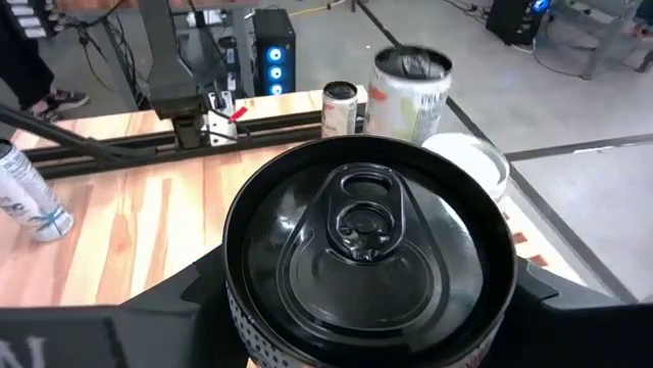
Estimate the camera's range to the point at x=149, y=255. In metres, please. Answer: ~0.48 m
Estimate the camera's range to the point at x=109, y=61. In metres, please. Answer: ~1.45 m
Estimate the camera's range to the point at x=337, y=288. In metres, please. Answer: ~0.07 m
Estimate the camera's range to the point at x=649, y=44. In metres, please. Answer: ~2.85 m
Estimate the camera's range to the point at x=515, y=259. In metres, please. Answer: ~0.07 m
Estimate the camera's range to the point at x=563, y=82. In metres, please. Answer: ~2.57 m
